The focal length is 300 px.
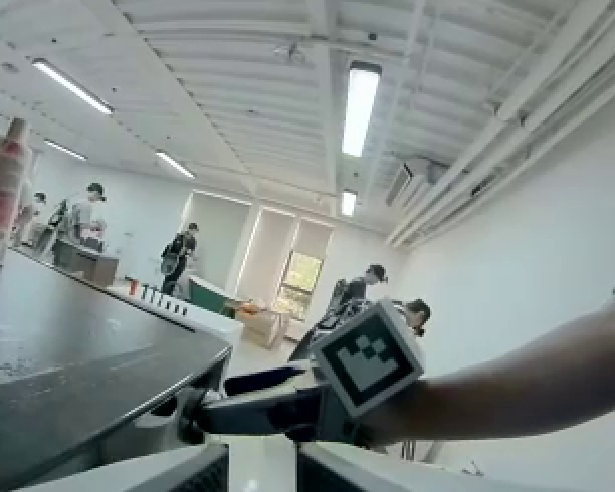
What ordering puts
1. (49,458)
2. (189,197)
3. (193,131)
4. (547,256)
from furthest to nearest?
1. (189,197)
2. (193,131)
3. (547,256)
4. (49,458)

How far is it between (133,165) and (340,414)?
545.6 centimetres

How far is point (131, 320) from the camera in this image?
1.088 ft

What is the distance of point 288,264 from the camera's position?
14.812ft

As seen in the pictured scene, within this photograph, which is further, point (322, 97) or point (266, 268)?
point (266, 268)

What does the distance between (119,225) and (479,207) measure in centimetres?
515.3

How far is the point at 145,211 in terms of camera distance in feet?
15.126

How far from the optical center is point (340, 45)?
1.776 meters

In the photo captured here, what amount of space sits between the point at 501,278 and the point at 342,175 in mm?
2540

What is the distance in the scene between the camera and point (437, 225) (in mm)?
4067

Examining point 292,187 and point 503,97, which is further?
point 292,187

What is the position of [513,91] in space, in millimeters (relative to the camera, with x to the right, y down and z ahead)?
(1144, -884, 1505)

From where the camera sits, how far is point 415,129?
278.3 cm

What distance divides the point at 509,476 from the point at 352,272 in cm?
347.4

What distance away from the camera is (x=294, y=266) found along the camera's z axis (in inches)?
177.39

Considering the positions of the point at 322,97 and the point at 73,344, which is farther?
the point at 322,97

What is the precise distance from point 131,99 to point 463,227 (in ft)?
14.073

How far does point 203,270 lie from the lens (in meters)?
4.520

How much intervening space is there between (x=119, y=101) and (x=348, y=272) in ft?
13.204

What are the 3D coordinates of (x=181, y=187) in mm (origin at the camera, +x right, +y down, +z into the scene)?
(-1978, -979, 4627)

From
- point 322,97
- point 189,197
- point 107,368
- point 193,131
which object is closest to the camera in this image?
point 107,368

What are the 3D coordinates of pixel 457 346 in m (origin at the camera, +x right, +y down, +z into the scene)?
(1.285, 0.810, 2.378)

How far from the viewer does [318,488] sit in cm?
8.2
